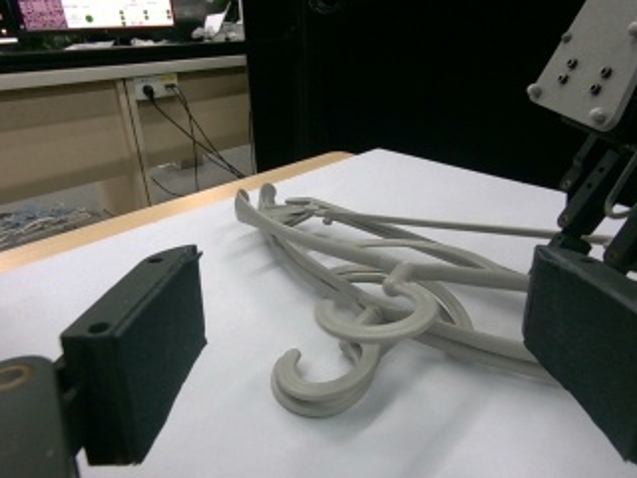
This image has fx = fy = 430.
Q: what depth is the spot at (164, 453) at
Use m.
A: 0.230
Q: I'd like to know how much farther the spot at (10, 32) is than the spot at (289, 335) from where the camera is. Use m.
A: 1.637
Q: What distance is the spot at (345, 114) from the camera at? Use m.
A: 1.389
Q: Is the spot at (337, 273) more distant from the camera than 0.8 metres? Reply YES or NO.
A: NO
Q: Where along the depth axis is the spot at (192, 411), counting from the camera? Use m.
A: 0.254
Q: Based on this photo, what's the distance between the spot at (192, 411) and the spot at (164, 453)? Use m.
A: 0.028
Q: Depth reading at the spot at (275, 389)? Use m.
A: 0.262
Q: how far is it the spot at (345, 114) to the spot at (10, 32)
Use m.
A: 1.651
